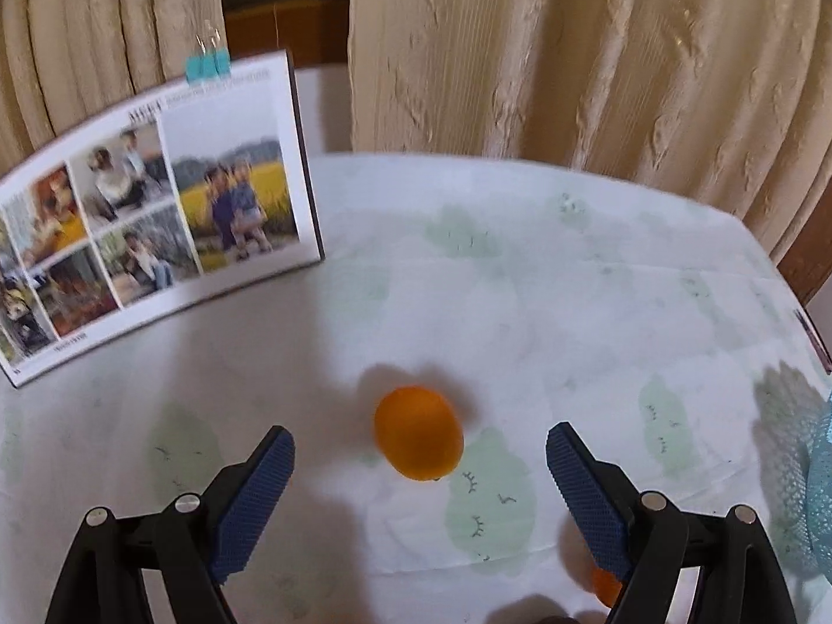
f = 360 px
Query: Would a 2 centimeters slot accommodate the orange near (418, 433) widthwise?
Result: No.
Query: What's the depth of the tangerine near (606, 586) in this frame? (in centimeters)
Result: 11.1 centimeters.
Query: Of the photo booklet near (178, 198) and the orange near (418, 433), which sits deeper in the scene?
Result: The photo booklet.
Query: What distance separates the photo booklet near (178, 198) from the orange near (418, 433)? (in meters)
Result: 0.187 meters.
